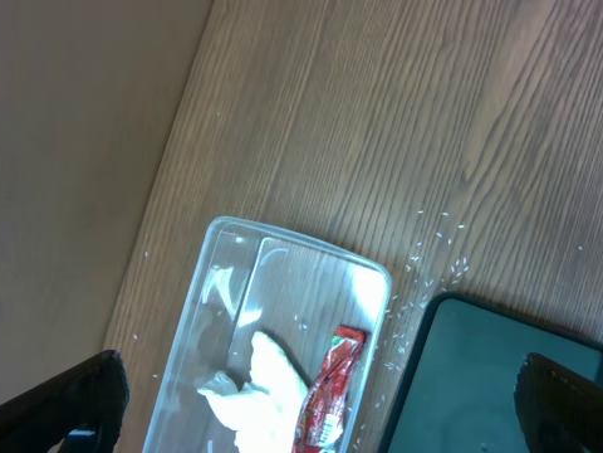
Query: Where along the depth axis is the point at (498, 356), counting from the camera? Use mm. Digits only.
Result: 383
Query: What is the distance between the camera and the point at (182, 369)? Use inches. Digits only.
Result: 16.4
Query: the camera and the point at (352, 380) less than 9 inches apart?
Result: nope
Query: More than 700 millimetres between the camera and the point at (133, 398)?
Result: nope
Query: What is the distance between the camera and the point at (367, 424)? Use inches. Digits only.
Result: 16.7
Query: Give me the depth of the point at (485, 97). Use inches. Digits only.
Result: 16.2
